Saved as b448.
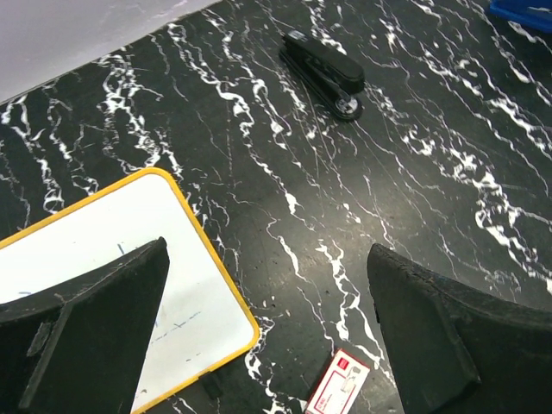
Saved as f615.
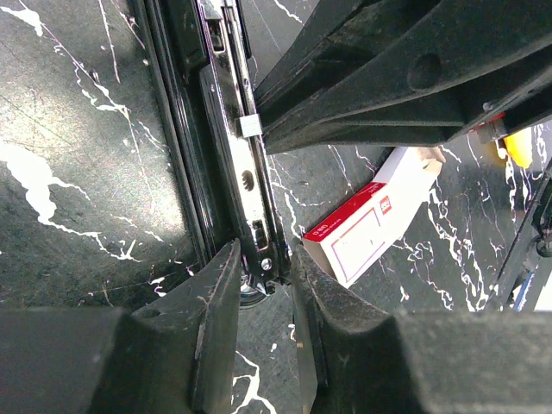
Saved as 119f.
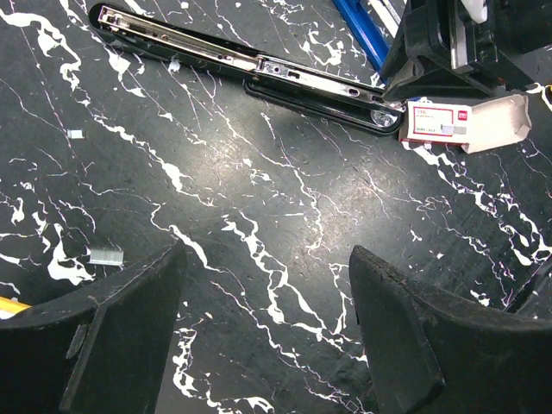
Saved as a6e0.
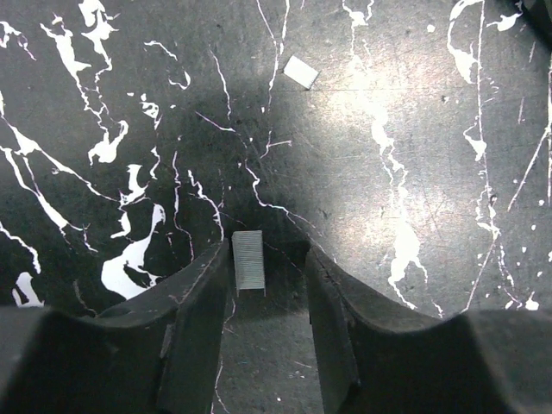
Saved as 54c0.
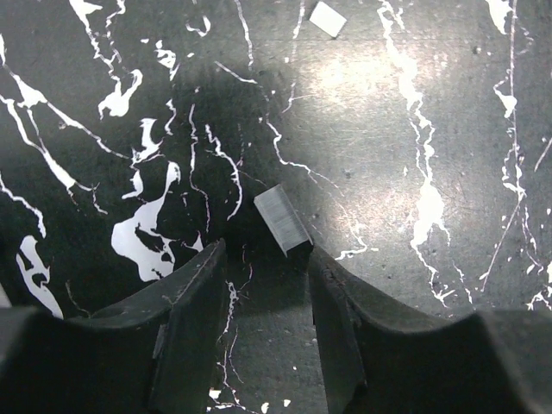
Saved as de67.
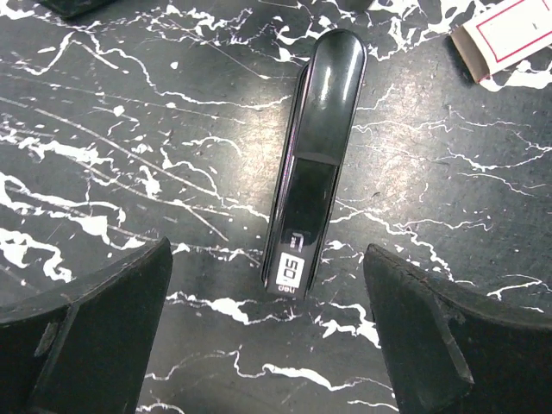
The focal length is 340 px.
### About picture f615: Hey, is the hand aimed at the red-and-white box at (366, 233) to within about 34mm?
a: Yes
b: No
b

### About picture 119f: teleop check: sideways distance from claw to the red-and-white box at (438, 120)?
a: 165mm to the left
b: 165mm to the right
b

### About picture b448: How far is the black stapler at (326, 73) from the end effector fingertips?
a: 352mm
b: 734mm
a

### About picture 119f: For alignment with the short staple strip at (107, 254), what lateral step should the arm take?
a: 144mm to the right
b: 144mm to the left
b

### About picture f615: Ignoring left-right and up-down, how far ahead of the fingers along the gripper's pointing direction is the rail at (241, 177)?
16mm

